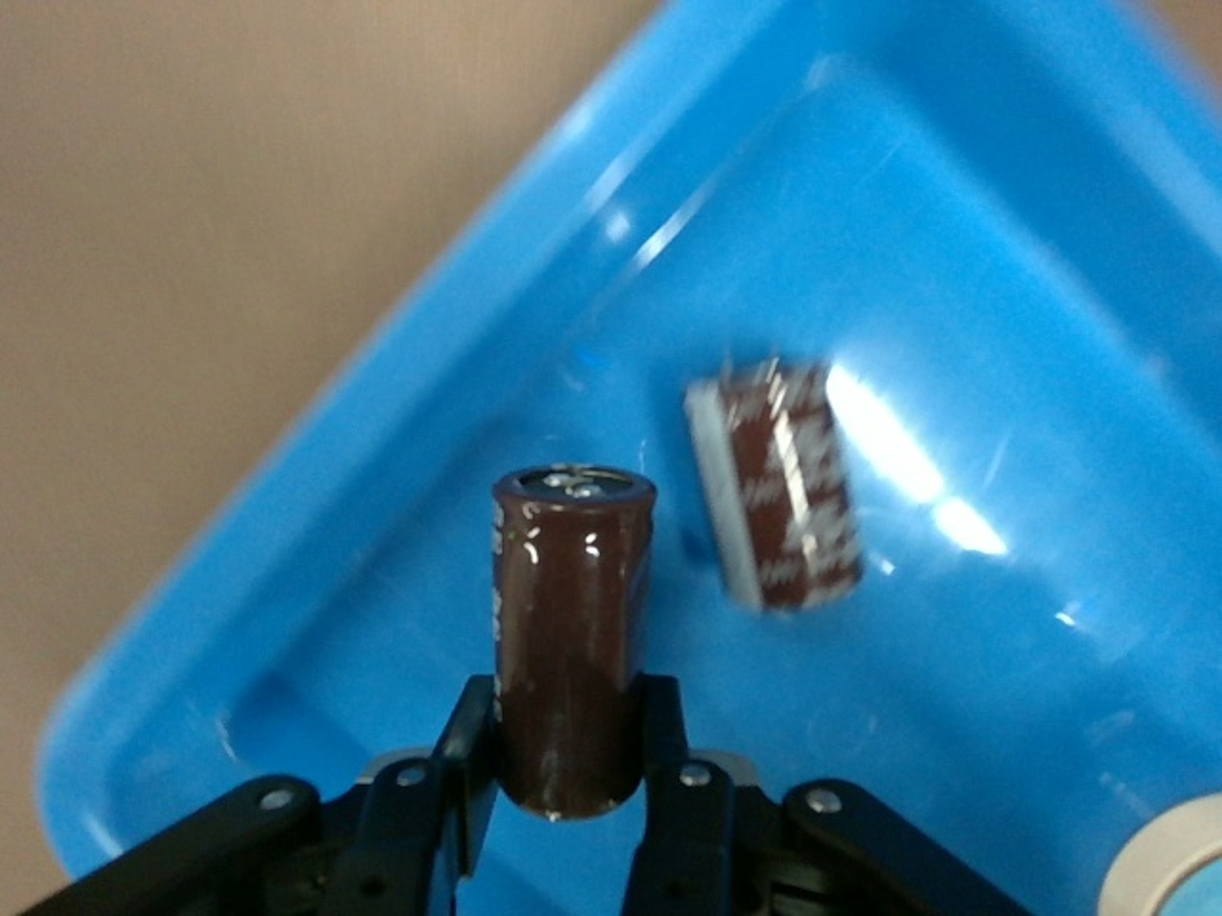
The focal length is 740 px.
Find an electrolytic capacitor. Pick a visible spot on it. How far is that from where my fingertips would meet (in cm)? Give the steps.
Where the fingertips would meet: pixel (570, 745), depth: about 16.4 cm
Electrolytic capacitor: pixel (573, 640), depth: about 12.2 cm
Forward = object depth - fingertip depth = 12.2 - 16.4 = -4.2 cm
Right of the fingertips: about 0.3 cm
Down from the fingertips: about -3.4 cm
Distance = sqrt(forward^2 + right^2 + down^2) = sqrt((-4.2)^2 + 0.3^2 + (-3.4)^2) = 5.4 cm
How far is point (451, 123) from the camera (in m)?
0.156
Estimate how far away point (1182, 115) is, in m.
0.126
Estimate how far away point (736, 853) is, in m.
0.102
